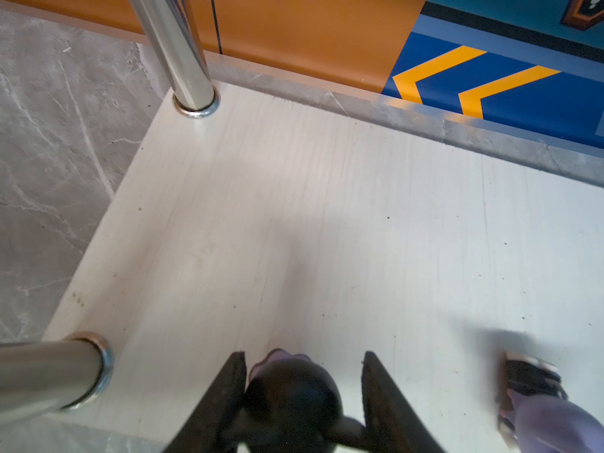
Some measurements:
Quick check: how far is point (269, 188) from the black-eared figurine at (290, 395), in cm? 10.8
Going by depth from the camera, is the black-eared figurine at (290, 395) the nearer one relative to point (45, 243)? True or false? True.
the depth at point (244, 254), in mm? 146
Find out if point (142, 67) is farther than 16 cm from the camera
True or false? True.
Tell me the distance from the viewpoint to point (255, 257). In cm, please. 14.7
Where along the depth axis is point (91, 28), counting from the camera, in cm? 27.4
